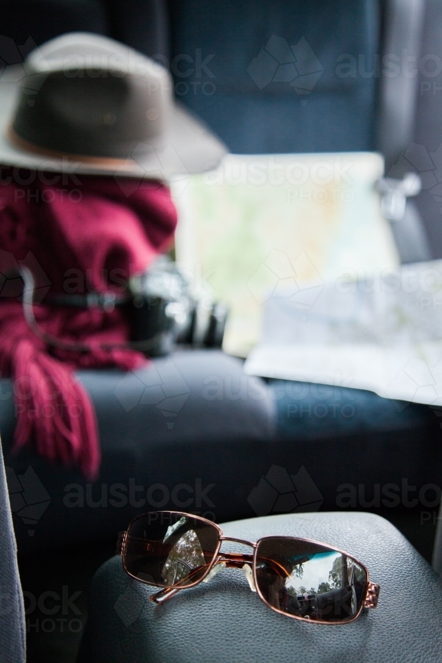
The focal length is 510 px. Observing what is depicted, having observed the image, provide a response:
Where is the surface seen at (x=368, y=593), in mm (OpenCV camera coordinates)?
(88, 157, 305)

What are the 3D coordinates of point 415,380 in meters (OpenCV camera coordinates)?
(0.28, 0.07, 0.72)

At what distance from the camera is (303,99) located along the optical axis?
3.10 feet

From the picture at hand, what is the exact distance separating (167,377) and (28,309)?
0.78 feet

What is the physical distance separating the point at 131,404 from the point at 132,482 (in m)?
0.10

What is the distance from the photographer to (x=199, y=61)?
0.90m

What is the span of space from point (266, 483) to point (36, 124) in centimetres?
64

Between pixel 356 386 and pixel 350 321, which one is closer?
pixel 356 386

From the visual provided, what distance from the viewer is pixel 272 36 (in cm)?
91

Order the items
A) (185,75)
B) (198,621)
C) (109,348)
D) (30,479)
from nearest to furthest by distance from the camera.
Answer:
(198,621) → (30,479) → (109,348) → (185,75)

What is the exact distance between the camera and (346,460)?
0.71m

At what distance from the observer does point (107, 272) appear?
812mm

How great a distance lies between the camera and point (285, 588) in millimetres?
306

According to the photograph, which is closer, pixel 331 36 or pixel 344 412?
pixel 344 412

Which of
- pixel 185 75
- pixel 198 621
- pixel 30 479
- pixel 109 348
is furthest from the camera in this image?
pixel 185 75

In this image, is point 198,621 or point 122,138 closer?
point 198,621

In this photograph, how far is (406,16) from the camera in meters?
0.92

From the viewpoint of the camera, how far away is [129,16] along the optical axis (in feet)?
2.80

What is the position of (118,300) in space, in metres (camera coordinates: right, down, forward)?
(-0.16, -0.05, 0.81)

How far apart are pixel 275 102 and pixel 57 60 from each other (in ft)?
1.27

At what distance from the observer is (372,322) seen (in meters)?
0.86

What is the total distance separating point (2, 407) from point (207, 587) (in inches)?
15.7

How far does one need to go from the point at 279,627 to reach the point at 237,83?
885 millimetres
